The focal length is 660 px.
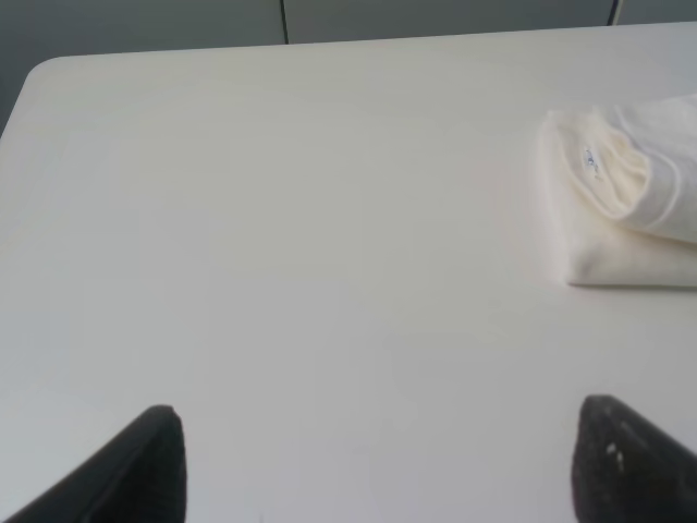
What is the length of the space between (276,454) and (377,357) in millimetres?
89

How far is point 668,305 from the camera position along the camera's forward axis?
1.475ft

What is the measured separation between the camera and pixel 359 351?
431 mm

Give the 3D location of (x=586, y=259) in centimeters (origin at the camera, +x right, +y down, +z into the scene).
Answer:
(15.7, -0.4, 44.9)

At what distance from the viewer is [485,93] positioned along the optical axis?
602 millimetres

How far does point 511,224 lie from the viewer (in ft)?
1.639

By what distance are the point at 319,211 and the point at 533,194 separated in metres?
0.168

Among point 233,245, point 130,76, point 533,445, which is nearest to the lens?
point 533,445

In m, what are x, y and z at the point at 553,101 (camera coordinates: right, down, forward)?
(0.178, -0.145, 0.593)

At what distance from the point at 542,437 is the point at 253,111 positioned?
14.58 inches

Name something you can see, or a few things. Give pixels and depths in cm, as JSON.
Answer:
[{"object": "towel", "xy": [621, 201], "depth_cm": 44.4}]

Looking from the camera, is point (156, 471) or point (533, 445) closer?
point (156, 471)

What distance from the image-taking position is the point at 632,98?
59.4cm

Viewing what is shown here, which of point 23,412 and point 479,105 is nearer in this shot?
point 23,412

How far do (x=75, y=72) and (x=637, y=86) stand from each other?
521 millimetres

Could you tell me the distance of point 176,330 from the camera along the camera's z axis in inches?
17.45

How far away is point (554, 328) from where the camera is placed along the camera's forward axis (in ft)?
1.440

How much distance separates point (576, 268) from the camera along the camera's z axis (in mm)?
453
